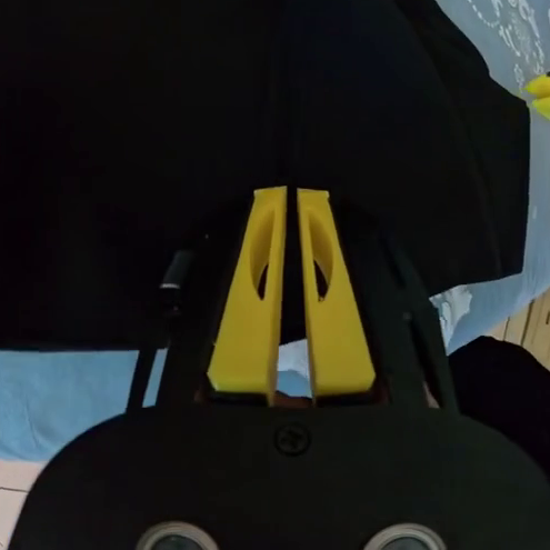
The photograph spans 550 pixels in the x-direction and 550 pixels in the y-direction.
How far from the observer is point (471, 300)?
0.38 meters

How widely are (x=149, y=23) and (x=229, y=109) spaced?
0.240 feet

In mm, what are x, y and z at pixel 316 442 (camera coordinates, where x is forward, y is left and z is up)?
(54, -7, -31)

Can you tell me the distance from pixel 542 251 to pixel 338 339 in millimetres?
708

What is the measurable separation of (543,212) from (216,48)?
0.69m

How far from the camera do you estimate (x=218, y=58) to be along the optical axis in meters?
0.16

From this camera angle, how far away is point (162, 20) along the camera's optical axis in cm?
13.7

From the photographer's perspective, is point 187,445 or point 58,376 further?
point 58,376

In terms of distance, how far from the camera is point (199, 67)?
15.4cm

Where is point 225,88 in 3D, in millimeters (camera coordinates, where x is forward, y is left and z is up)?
(166, 32, 111)

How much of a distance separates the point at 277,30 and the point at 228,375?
0.21 meters

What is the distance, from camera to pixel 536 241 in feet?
1.60

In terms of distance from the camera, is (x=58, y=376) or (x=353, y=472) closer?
(x=353, y=472)

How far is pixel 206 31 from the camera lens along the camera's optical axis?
5.85 inches

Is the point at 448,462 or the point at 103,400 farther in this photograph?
the point at 103,400

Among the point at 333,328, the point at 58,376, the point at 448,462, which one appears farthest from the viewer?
the point at 58,376

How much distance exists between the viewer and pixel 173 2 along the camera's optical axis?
135 millimetres

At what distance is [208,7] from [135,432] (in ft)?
0.70

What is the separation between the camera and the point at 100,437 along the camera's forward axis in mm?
55

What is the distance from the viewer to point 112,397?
201 millimetres

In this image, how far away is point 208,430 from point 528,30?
79.8 centimetres

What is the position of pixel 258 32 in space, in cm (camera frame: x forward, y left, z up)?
(16.2, 1.3, 15.4)

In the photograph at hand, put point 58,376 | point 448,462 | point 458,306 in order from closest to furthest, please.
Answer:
point 448,462
point 58,376
point 458,306
